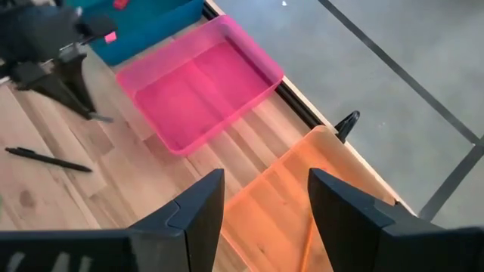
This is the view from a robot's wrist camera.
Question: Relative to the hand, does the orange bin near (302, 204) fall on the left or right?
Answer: right

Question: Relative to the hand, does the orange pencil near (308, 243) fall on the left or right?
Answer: right

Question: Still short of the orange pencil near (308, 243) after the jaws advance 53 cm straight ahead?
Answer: no

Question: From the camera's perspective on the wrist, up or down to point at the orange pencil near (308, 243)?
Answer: down

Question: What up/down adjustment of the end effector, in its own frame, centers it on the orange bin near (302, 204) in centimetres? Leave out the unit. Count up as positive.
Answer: -22.1

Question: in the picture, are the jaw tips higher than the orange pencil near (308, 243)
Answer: yes

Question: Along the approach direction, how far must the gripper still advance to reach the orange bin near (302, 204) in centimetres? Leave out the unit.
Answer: 28.5

